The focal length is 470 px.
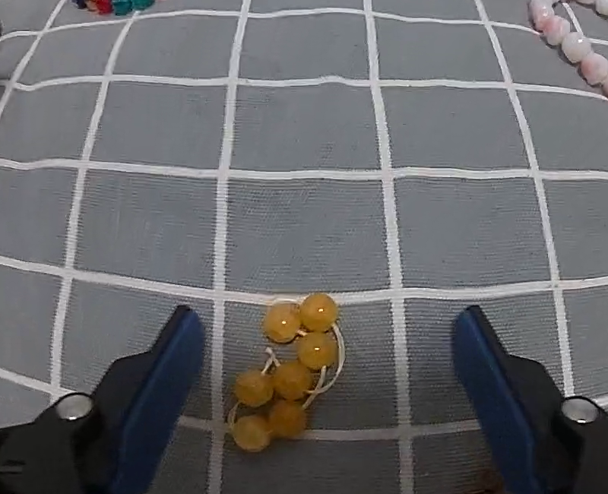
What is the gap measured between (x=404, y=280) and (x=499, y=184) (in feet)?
0.15

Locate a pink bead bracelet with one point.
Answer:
(600, 42)

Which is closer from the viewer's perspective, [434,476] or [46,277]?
[434,476]

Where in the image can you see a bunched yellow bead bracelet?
(289, 381)

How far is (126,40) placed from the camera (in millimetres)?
167

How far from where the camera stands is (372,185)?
0.14 meters

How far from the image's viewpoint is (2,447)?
6.7cm

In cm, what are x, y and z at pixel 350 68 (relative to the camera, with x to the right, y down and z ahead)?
(1.6, -6.3, 15.5)

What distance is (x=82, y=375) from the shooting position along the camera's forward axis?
12.1 centimetres

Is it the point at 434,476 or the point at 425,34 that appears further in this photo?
the point at 425,34

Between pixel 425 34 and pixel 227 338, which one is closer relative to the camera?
pixel 227 338

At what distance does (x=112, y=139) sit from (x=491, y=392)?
137 mm

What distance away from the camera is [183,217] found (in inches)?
5.42

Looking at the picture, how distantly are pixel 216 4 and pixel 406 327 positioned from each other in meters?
0.15

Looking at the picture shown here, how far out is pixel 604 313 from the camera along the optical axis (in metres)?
0.12

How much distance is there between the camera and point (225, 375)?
0.12 metres

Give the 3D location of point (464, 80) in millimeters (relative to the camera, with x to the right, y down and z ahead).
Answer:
(57, -59, 153)

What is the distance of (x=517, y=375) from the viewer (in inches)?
3.29

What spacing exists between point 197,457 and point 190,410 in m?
0.01
